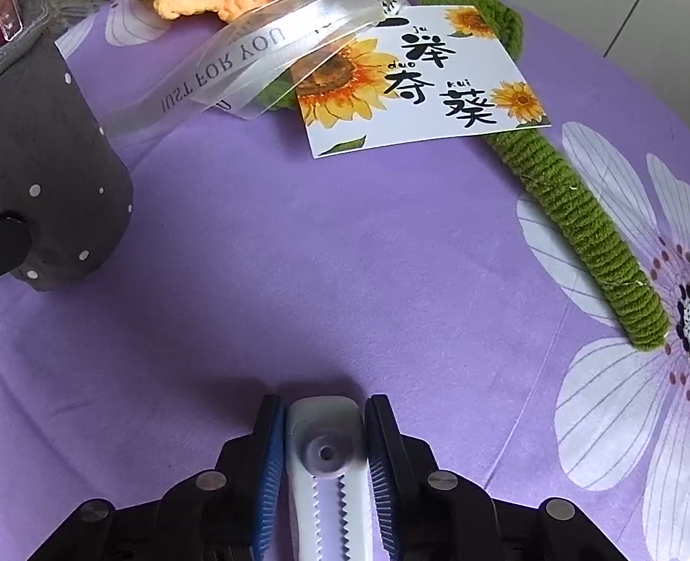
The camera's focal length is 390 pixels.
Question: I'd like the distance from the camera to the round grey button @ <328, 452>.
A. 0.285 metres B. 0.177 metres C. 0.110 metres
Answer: C

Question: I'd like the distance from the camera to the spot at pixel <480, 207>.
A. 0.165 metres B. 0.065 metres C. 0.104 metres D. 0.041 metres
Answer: A

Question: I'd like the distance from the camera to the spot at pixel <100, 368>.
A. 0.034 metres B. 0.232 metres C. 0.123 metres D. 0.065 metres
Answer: C

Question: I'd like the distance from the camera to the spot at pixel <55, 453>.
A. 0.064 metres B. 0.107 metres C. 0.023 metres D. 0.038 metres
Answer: B

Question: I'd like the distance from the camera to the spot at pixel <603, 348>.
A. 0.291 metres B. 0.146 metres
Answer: B

